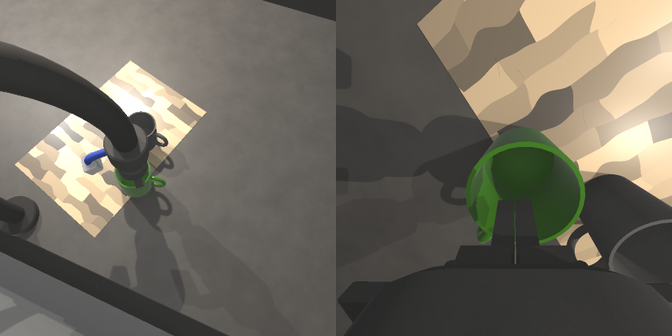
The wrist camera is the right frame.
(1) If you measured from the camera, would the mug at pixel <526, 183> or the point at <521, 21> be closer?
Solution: the point at <521, 21>
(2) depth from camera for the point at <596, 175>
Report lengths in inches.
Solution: about 7.0 in
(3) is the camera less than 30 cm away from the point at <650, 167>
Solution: yes
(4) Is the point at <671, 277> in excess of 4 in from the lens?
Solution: yes
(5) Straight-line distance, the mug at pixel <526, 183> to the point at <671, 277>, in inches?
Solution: about 5.9 in
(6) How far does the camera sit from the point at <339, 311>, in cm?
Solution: about 33.0 cm
